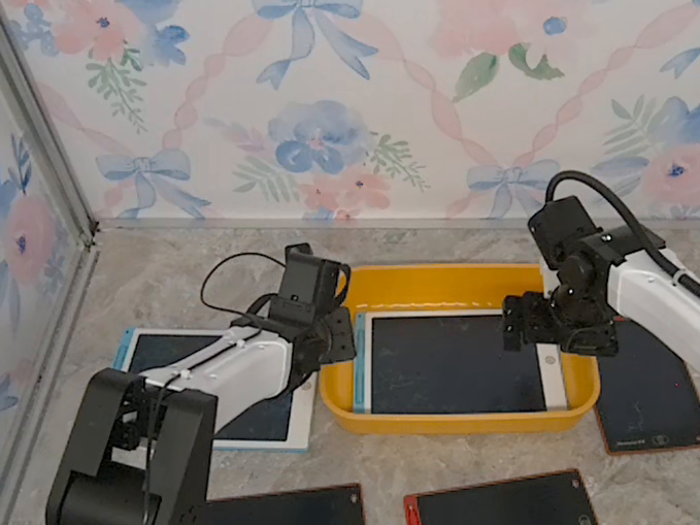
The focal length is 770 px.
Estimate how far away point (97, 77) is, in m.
1.062
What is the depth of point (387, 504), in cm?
93.7
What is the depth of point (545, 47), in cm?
103.1
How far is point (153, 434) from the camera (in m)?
0.571
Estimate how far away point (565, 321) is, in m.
0.860
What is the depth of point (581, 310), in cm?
82.8
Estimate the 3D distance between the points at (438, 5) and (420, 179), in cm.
29.1
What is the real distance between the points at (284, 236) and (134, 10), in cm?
38.6
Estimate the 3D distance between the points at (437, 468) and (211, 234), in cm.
53.3
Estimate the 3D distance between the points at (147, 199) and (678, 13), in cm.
83.0
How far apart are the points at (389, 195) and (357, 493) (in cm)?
49.7
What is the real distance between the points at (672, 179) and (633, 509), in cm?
53.7
